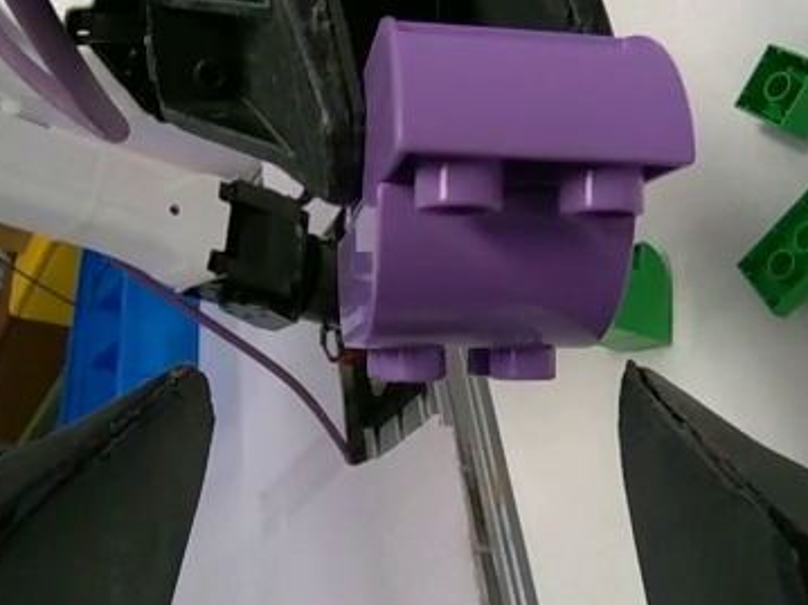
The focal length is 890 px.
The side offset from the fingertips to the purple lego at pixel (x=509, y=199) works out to 1.3 cm right.
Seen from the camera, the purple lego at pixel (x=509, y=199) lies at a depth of 9.9 cm.
